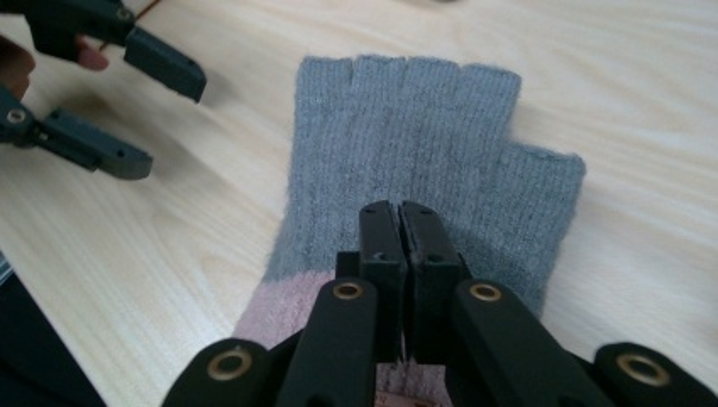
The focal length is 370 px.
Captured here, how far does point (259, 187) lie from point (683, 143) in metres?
0.19

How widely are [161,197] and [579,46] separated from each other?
0.758 feet

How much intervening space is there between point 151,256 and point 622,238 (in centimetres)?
20.9

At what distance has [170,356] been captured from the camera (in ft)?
0.52

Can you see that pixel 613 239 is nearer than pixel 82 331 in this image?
Yes

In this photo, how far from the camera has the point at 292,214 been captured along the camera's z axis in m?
0.15

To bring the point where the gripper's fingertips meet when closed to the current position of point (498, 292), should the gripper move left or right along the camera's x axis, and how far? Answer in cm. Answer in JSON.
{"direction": "right", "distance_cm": 1.7}

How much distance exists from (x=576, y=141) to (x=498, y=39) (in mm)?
73

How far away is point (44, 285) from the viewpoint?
18.7cm

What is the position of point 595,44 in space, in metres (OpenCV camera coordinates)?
(0.119, -0.080, 0.184)

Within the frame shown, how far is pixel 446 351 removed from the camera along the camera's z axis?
75 mm

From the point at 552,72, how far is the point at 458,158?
0.289 ft

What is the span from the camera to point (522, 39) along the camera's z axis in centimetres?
19.5

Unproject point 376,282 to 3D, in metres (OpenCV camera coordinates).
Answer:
(0.004, 0.016, 0.075)

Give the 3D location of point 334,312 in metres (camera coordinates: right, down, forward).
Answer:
(-0.004, 0.019, 0.063)

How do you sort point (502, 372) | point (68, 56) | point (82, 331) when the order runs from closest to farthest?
point (502, 372) → point (82, 331) → point (68, 56)

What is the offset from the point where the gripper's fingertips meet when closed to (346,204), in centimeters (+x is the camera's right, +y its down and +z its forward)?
(-1.4, -0.6, 3.3)

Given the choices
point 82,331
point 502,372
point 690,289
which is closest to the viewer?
point 502,372

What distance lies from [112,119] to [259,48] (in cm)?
10.4

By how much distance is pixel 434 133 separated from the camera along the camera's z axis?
145mm

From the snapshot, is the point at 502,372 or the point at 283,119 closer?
the point at 502,372

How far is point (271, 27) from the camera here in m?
0.24

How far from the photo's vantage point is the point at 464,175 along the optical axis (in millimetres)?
136

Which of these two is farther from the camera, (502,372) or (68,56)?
(68,56)

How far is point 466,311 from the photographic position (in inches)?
2.50

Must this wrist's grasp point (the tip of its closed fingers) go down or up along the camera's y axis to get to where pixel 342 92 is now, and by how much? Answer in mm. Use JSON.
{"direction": "up", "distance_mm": 56}

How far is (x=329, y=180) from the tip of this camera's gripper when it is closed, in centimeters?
4.6
